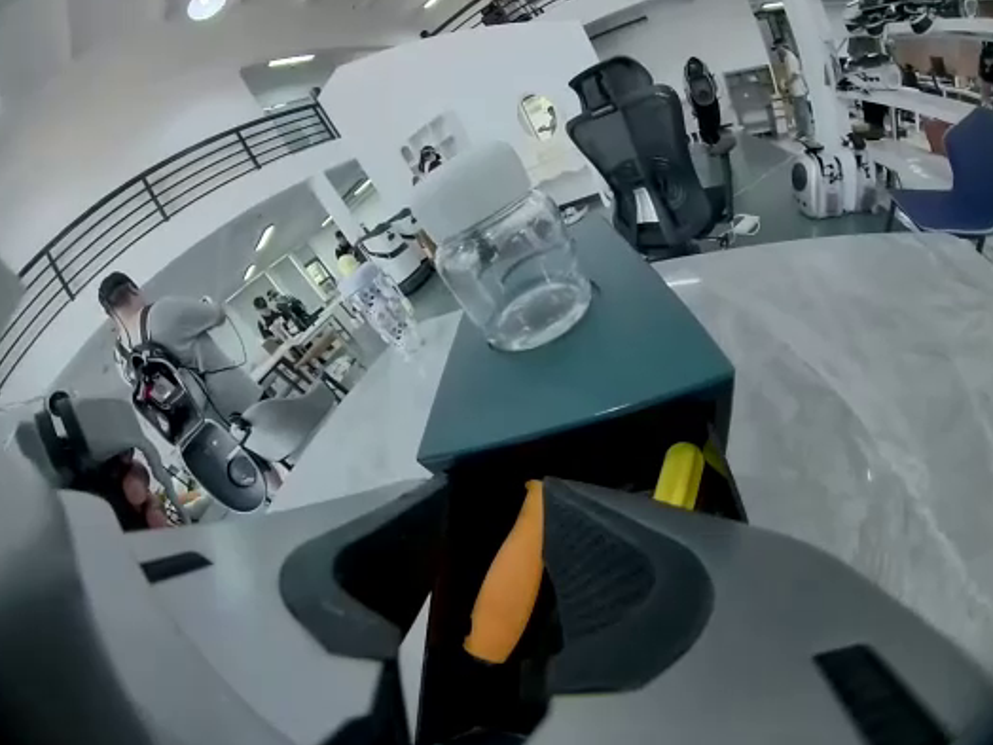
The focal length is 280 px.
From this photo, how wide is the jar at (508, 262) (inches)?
Maybe 2.8 in.
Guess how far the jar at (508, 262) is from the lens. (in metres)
That's 0.137 m.
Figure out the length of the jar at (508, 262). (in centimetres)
It's about 10.5 cm long.
